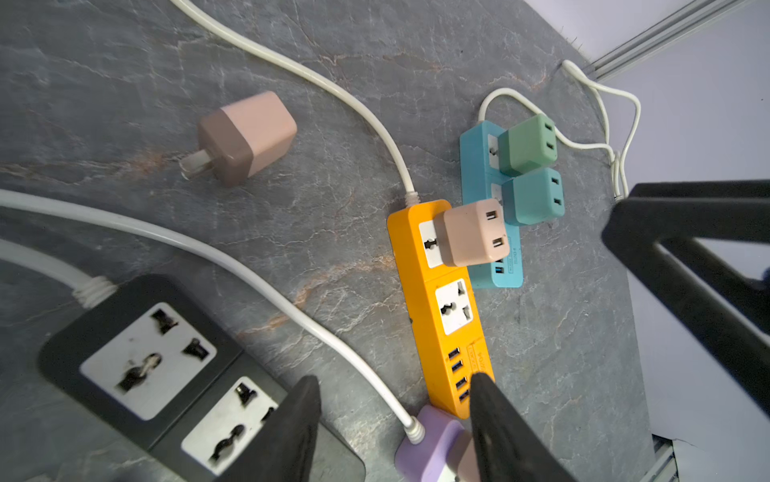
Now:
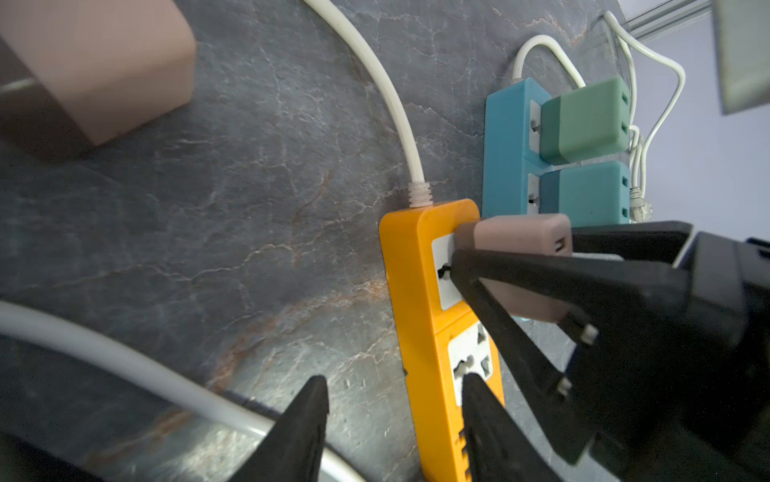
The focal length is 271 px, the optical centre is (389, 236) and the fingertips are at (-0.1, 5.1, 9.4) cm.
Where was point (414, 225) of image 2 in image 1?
[406, 214]
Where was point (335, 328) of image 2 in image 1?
[362, 283]
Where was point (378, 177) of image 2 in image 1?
[384, 191]
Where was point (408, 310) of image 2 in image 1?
[407, 270]
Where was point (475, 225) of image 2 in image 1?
[444, 212]
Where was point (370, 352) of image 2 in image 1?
[385, 303]
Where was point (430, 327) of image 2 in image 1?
[422, 278]
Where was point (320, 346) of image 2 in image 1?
[353, 293]
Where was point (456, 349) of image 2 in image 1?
[441, 295]
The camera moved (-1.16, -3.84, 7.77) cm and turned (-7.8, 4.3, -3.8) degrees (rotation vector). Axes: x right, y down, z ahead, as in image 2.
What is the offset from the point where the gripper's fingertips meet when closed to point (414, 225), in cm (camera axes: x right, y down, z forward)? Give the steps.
In image 1: (406, 214)
Lens distortion: small
With the camera's turn undone = (406, 214) rotated by (7.8, -4.3, 3.8) degrees = (388, 177)
Parallax in y = 177 - 225 = -48 px
Pixels from centre = 177 - 236 = -59 px
Depth = (focal length * move down - pixels from centre * move ahead) / parallax = (271 * (-3.84) - (-59) * 7.77) / (-48) = (-1040.64 - (-458.43)) / (-48) = -582.21 / (-48) = 12.1 cm
Right of the camera = (x - centre x) * depth / focal length = (414 - 389) * 12.1 / 271 = 1.1 cm
Down from the camera = (y - centre y) * depth / focal length = (225 - 236) * 12.1 / 271 = -0.5 cm
From the fingertips = (right, down, depth) - fingertips = (1.1, -0.5, 12.1) - (-0.1, 5.1, 9.4) = (1.2, -5.6, 2.7) cm
Between the fingers? no
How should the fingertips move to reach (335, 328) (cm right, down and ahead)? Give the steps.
In image 1: (362, 283)
Lens distortion: small
With the camera's turn undone = (362, 283) rotated by (7.8, -4.3, 3.8) degrees = (340, 243)
Parallax in y = 243 - 328 = -85 px
Pixels from centre = 243 - 236 = 7 px
Depth = (focal length * move down - pixels from centre * move ahead) / parallax = (271 * (-3.84) - 7 * 7.77) / (-85) = (-1040.64 - 54.39) / (-85) = -1095.03 / (-85) = 12.9 cm
Right of the camera: about -2.6 cm
Down from the camera: about 4.0 cm
From the fingertips = (right, down, depth) - fingertips = (-2.6, 4.0, 12.9) - (-0.1, 5.1, 9.4) = (-2.5, -1.1, 3.5) cm
Between the fingers? no
